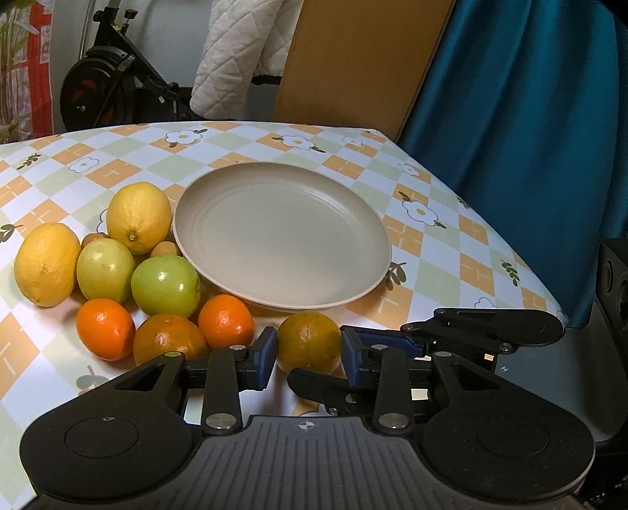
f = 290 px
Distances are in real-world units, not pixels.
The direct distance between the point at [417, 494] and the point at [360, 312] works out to 199mm.
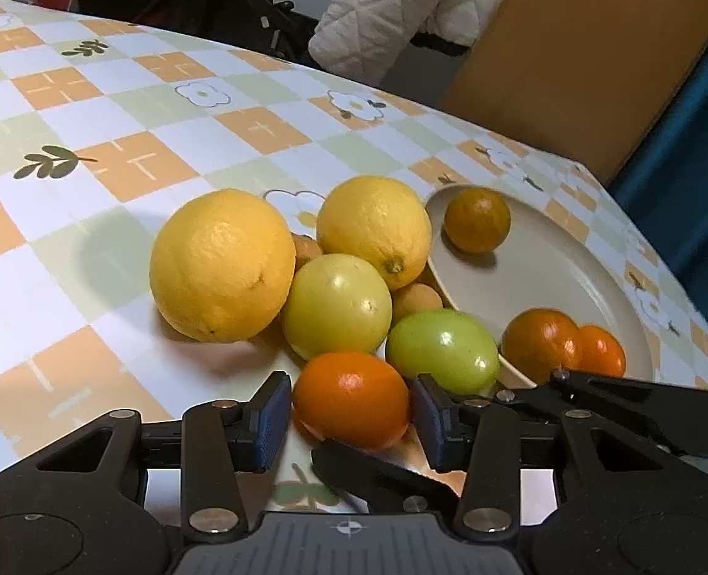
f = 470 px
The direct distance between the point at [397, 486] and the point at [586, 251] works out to 288mm.
